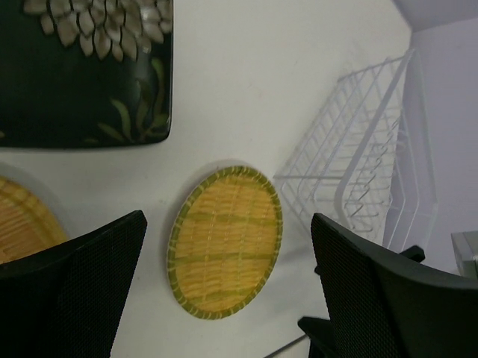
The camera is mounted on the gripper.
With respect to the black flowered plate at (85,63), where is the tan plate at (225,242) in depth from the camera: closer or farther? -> farther
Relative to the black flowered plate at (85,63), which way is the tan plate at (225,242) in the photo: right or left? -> right
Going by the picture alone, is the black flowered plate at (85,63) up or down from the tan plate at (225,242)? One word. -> up
